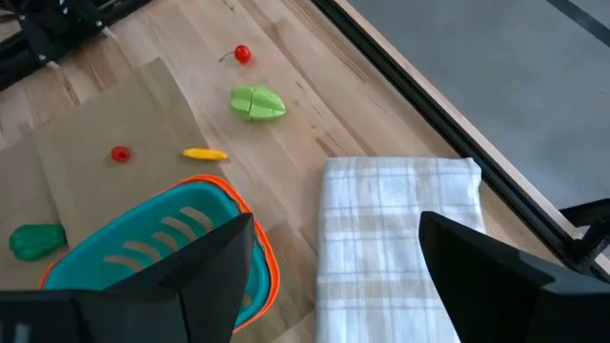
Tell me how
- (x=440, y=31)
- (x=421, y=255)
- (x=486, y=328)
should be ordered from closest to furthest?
1. (x=486, y=328)
2. (x=421, y=255)
3. (x=440, y=31)

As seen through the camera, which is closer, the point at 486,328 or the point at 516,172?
the point at 486,328

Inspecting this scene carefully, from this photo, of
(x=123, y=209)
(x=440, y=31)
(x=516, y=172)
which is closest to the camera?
(x=516, y=172)

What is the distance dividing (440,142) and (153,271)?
0.420 meters

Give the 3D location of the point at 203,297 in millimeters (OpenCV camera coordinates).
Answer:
(-24, 28, 68)

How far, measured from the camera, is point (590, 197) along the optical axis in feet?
4.061

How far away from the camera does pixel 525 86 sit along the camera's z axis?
142.4 centimetres

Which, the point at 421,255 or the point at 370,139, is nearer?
the point at 421,255

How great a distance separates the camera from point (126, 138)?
0.476 metres

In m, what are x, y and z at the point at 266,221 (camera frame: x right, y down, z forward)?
(-0.060, 0.067, 0.416)

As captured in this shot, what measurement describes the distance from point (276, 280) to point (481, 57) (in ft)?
5.278

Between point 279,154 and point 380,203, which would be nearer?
point 380,203

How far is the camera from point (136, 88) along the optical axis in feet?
1.653

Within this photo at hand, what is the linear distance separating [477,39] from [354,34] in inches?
53.83

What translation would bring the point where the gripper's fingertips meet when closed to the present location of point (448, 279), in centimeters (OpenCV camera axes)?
(2.8, 1.2, -2.2)

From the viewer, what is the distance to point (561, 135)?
133.3 cm

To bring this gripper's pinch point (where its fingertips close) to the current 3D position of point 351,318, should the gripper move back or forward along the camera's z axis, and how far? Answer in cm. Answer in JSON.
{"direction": "forward", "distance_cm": 23.7}

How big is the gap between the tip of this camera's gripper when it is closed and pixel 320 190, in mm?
313

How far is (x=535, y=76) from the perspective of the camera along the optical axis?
1.436 m

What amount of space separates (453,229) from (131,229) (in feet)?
1.172

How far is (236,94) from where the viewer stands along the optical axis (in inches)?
17.05

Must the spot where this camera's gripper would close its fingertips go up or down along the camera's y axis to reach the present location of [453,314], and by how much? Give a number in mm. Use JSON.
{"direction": "down", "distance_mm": 22}

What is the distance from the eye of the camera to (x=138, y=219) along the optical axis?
33.9cm

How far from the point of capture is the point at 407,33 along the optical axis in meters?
1.578

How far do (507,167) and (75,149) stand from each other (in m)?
0.626

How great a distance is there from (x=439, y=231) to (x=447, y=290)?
1.7cm

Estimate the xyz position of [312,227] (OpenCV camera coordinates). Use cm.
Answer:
(0.1, 7.3, 40.7)
